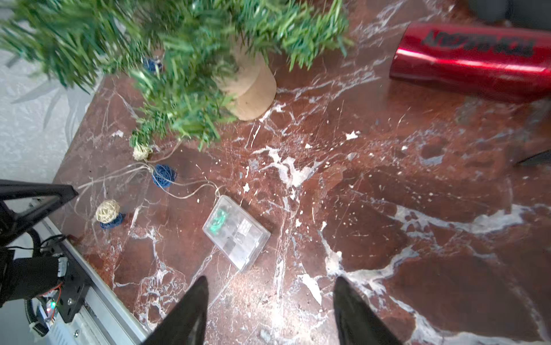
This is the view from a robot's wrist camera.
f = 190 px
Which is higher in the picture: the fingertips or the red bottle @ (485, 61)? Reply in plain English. The red bottle @ (485, 61) is higher in the picture.
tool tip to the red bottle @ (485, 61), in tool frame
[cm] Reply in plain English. I'd say 17.0cm right, 9.4cm up and 11.2cm forward.
